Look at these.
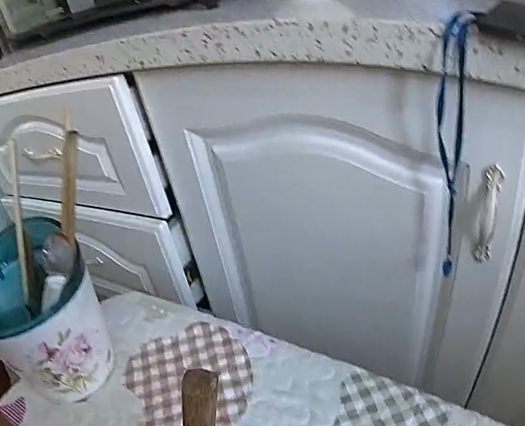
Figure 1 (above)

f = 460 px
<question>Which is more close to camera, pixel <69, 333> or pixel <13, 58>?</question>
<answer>pixel <69, 333></answer>
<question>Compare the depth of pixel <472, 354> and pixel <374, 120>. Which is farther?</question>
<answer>pixel <472, 354></answer>
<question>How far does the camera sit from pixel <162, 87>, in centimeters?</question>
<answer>roughly 51.7 centimetres</answer>
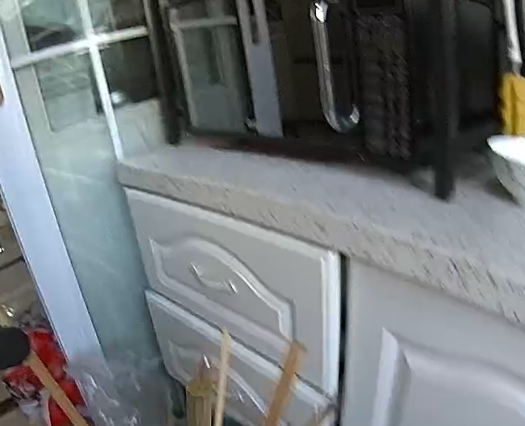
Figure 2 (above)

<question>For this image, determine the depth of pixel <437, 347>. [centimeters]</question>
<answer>roughly 44.8 centimetres</answer>
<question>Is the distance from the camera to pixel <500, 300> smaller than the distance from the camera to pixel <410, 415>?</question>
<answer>yes</answer>
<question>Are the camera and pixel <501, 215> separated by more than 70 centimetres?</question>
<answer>no</answer>
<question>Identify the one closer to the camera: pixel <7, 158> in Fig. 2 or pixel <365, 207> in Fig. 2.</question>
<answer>pixel <365, 207> in Fig. 2</answer>
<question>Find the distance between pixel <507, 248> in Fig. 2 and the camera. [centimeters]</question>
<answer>roughly 38.9 centimetres</answer>
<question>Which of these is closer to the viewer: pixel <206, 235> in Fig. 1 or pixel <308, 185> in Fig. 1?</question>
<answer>pixel <308, 185> in Fig. 1</answer>
